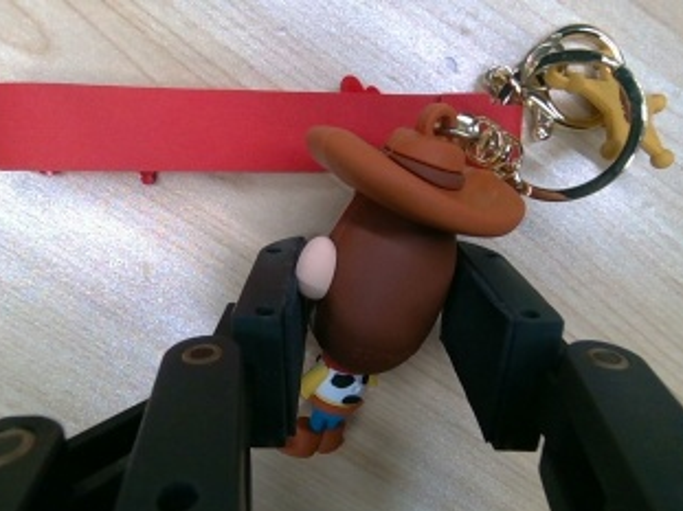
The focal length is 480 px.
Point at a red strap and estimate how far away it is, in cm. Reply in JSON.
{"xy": [64, 126], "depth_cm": 8.9}
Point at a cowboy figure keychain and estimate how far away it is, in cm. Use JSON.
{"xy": [433, 169], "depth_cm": 6.9}
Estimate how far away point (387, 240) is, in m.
0.073
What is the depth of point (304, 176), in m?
0.106
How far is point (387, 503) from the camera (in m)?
0.117
